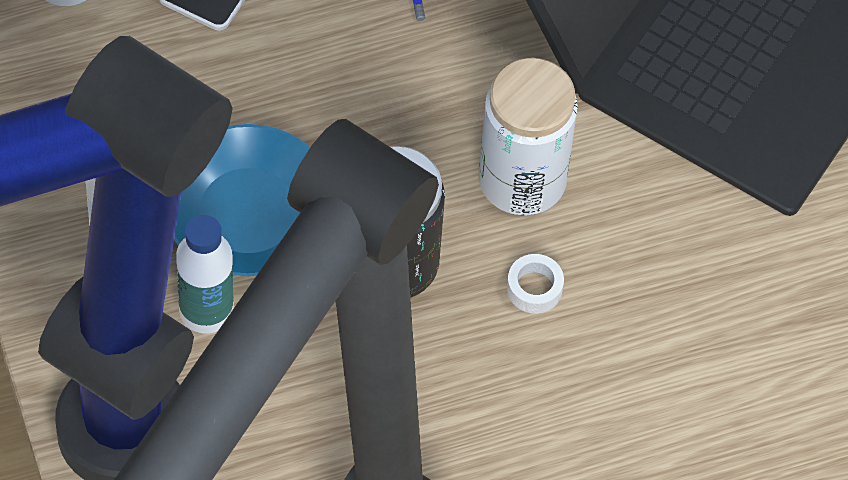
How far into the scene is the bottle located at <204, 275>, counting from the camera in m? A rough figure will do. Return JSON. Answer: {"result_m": 3.1}
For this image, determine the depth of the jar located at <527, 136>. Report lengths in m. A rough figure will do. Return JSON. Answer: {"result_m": 3.1}
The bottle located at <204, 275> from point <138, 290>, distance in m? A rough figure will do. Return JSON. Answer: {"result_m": 0.2}
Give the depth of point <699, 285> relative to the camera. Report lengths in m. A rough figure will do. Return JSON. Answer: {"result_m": 3.2}
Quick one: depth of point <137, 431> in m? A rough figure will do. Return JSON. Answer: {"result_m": 3.1}
